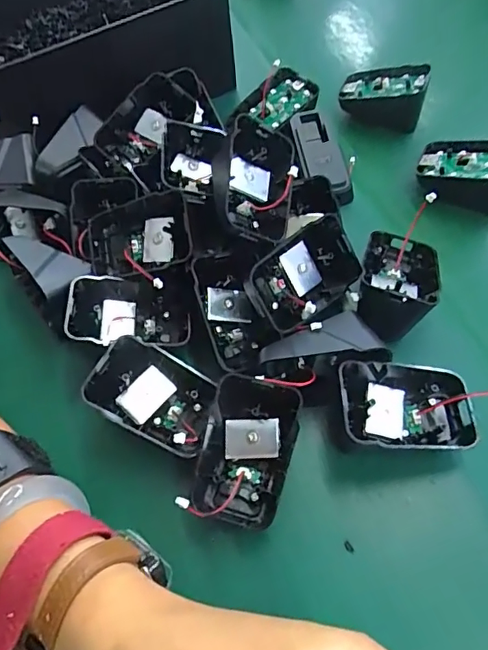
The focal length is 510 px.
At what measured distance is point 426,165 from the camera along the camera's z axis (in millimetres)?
370

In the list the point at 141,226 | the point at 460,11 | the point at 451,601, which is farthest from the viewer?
the point at 460,11

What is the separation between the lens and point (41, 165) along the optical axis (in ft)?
1.186

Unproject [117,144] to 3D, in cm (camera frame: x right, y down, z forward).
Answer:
(-9.0, -12.9, 36.5)

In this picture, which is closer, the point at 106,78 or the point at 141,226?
the point at 141,226

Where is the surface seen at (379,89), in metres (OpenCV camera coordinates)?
(0.109, -0.189, 0.410)

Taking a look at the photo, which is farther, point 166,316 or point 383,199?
point 383,199

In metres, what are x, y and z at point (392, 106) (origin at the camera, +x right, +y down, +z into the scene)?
(0.119, -0.175, 0.408)

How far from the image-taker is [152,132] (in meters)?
0.366

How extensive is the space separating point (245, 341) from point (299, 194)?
3.84 inches

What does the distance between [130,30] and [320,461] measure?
326 millimetres

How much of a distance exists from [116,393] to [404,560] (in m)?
0.179

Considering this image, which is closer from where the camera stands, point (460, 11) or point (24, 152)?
point (24, 152)

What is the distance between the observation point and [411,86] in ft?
1.314

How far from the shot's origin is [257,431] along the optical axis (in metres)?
0.264

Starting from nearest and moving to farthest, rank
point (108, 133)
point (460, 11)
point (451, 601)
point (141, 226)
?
point (451, 601), point (141, 226), point (108, 133), point (460, 11)

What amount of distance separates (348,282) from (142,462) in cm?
15.5

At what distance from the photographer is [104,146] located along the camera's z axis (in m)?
0.361

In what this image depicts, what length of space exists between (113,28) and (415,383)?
1.029 feet

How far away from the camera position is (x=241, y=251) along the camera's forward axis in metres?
0.301

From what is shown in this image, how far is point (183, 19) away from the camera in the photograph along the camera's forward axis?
380 millimetres

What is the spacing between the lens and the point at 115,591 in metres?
0.172

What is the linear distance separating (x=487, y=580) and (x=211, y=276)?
222 mm
